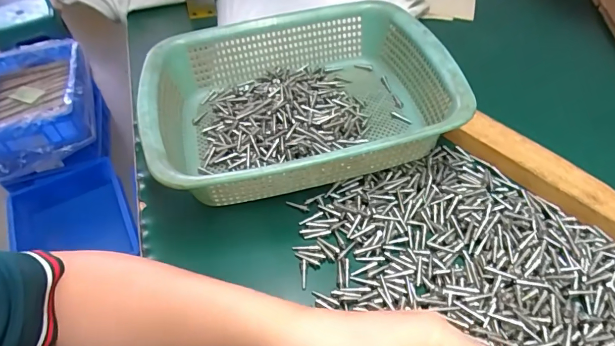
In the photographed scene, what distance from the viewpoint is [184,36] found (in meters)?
0.42

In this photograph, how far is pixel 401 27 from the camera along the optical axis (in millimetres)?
441

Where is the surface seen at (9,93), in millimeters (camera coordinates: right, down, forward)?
(-844, -226, 1119)

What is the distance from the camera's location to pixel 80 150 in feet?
3.68

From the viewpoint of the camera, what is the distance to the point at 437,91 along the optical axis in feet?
1.33

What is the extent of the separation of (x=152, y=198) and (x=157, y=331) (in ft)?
0.52

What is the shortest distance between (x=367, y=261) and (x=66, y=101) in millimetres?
1008

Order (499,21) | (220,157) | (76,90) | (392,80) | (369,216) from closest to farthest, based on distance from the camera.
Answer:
(369,216), (220,157), (392,80), (499,21), (76,90)

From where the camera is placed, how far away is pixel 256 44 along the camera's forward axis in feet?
1.48

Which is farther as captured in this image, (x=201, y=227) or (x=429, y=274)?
(x=201, y=227)

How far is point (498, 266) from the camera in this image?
335mm

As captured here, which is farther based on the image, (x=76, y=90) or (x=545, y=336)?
(x=76, y=90)

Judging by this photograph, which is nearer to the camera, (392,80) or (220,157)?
(220,157)

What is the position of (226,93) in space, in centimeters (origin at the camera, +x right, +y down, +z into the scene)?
(-9.5, -9.4, 46.5)

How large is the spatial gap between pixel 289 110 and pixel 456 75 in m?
0.17

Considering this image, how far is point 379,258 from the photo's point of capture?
35.1 centimetres

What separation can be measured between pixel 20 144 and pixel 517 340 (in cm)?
118.2

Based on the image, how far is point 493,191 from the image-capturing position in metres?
0.39

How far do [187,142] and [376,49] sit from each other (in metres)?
0.25

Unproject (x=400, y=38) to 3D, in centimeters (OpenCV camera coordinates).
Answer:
(10.4, -15.2, 44.2)

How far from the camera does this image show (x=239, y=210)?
1.255 ft

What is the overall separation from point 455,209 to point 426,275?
0.230ft

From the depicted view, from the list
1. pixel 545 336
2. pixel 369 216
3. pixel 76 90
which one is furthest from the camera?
pixel 76 90
